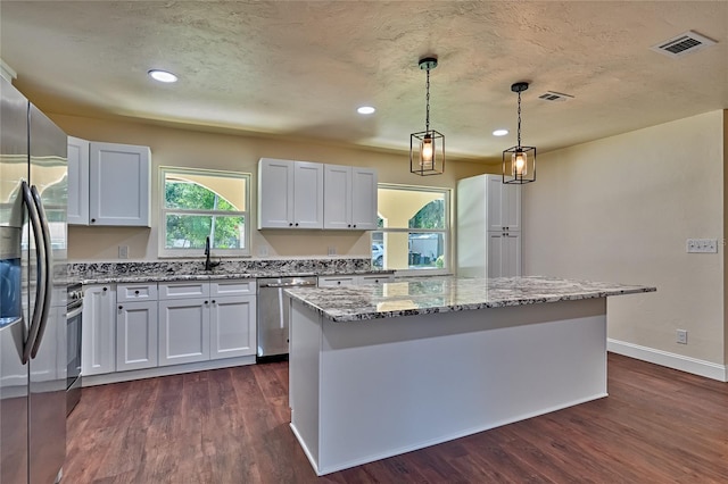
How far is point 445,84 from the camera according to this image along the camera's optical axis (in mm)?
2881

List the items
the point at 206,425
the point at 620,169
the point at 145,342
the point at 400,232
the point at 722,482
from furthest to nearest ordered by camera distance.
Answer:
the point at 400,232 > the point at 620,169 > the point at 145,342 > the point at 206,425 > the point at 722,482

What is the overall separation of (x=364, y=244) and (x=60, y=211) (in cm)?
346

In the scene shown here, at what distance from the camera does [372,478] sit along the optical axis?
6.48 feet

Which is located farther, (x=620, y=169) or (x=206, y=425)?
(x=620, y=169)

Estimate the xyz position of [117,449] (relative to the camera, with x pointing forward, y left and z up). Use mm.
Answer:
(2238, 1425, -1201)

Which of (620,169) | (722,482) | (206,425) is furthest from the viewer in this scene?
(620,169)

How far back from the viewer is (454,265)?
5.63m

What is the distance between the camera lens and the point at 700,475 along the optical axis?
6.55 feet

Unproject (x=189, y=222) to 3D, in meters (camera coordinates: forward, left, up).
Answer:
(4.16, 1.88, 0.21)

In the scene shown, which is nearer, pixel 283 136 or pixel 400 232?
pixel 283 136

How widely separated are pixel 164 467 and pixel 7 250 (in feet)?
4.56

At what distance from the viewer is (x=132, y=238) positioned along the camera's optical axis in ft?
12.7

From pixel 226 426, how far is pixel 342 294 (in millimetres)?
1167

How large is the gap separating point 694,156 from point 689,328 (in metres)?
1.60

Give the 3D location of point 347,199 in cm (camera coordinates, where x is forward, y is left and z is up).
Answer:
(452, 19, 50)

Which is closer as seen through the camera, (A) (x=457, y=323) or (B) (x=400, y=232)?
(A) (x=457, y=323)

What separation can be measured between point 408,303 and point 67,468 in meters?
2.01

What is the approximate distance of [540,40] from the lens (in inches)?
88.4

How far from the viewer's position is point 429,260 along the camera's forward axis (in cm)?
555

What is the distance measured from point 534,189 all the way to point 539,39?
3312 mm

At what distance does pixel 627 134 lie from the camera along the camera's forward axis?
4.11 m

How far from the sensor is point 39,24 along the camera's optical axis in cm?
209
